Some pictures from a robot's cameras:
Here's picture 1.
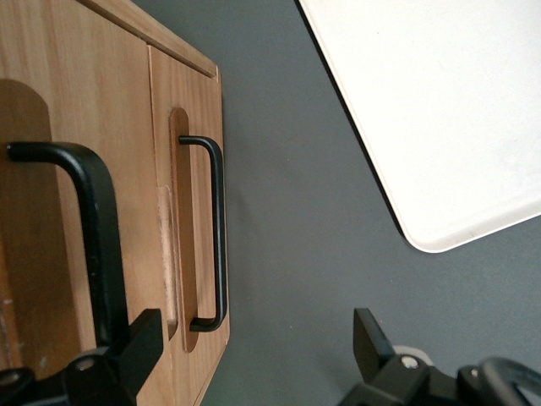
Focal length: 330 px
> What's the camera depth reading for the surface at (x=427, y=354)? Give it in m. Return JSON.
{"value_m": 0.406}
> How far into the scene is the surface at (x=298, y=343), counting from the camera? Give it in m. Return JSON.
{"value_m": 0.430}
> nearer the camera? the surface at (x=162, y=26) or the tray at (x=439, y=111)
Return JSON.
{"value": "surface at (x=162, y=26)"}
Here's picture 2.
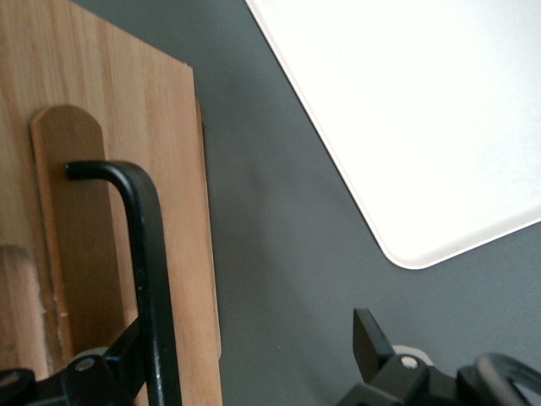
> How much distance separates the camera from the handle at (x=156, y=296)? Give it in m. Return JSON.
{"value_m": 0.118}
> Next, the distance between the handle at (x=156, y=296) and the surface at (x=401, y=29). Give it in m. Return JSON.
{"value_m": 0.346}
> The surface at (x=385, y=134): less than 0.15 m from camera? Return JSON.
{"value": false}
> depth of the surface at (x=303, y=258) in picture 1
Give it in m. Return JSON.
{"value_m": 0.405}
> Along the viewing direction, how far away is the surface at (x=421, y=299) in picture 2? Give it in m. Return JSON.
{"value_m": 0.363}
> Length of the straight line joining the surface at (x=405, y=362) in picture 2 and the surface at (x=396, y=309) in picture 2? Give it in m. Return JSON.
{"value_m": 0.305}
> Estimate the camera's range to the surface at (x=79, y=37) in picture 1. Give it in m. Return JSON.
{"value_m": 0.151}
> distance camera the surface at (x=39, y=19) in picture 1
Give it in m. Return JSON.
{"value_m": 0.130}
